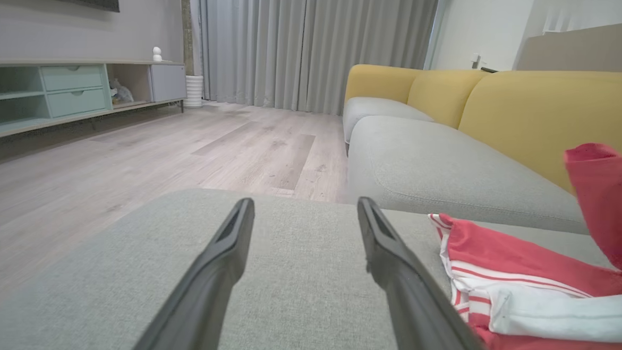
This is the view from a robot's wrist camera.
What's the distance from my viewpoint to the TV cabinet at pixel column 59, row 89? 142.5 cm
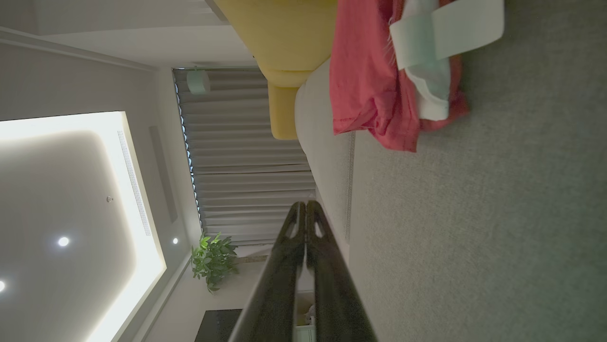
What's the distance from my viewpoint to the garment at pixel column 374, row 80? 16.5 cm
